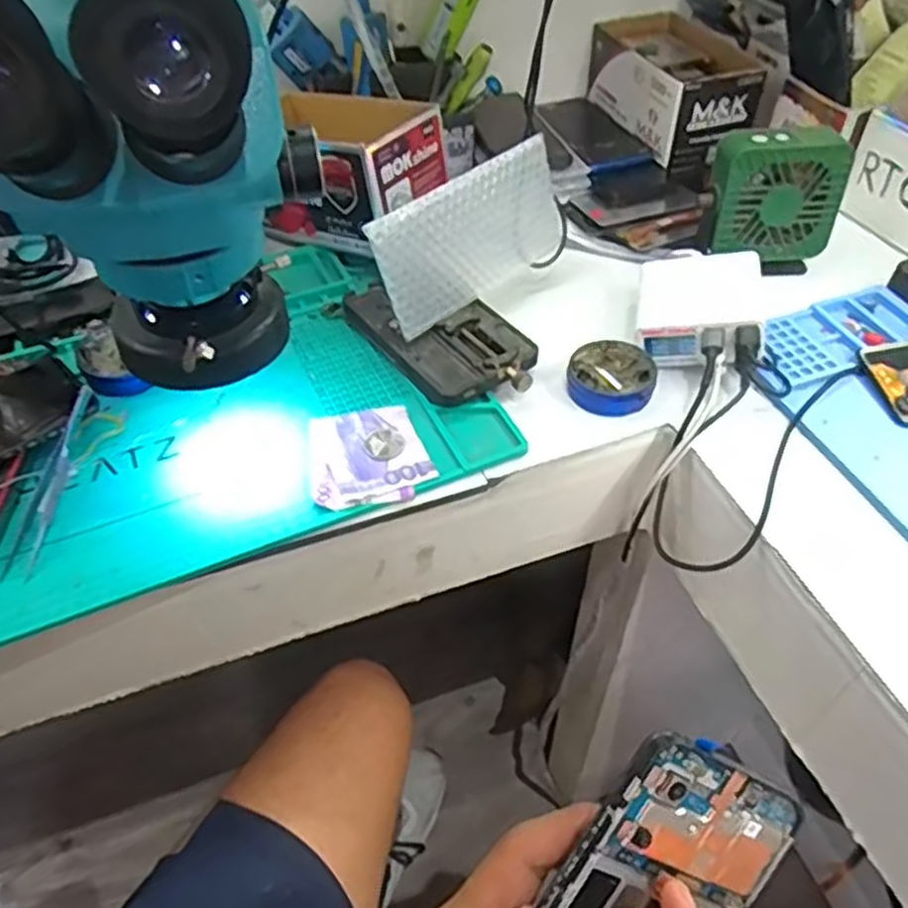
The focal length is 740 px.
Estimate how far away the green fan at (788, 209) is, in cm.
60.5
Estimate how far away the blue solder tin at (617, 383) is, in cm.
53.9
